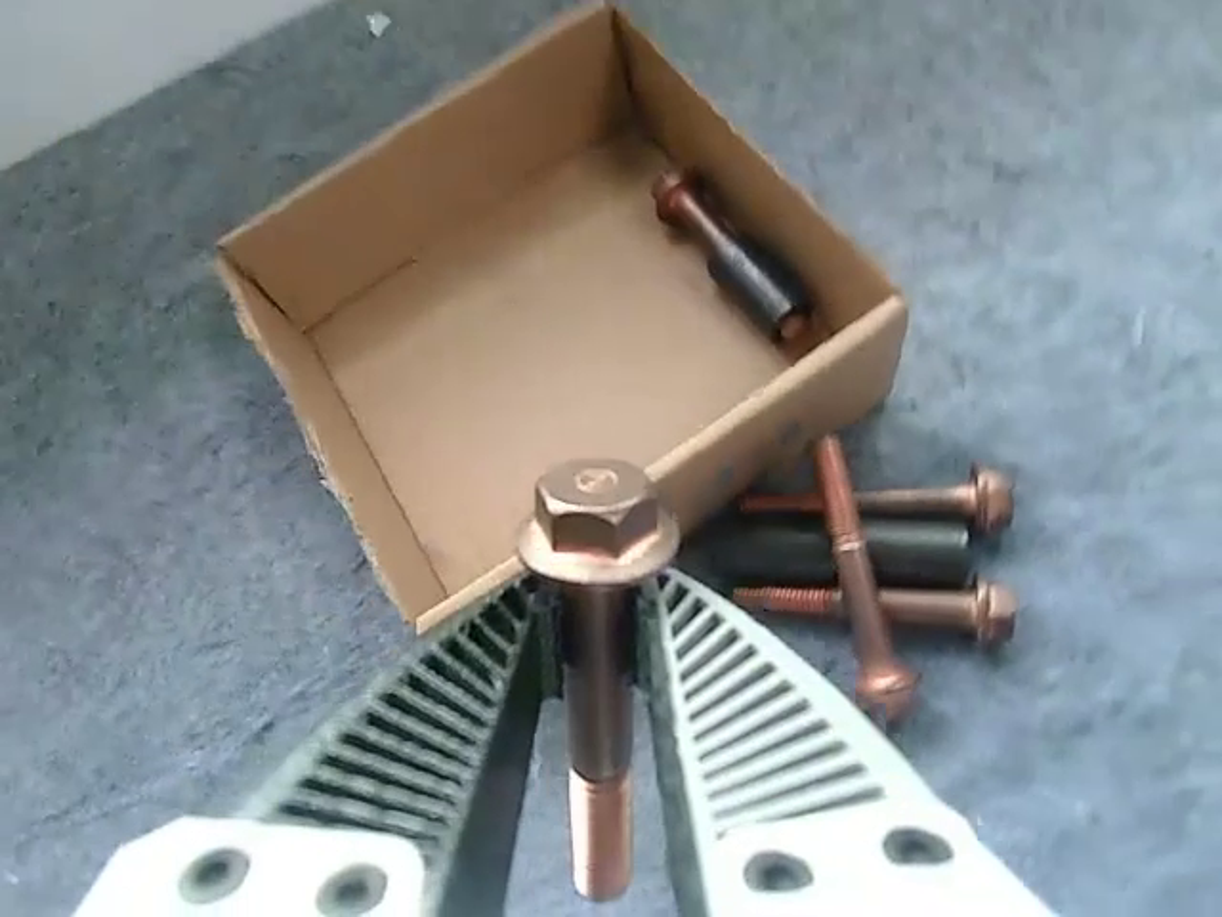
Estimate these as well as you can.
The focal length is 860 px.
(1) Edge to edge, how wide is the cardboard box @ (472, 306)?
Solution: 15.5 centimeters
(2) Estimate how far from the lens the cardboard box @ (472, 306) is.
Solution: 31.1 centimeters
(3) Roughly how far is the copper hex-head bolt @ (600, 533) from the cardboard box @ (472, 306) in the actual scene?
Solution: 21.0 centimeters
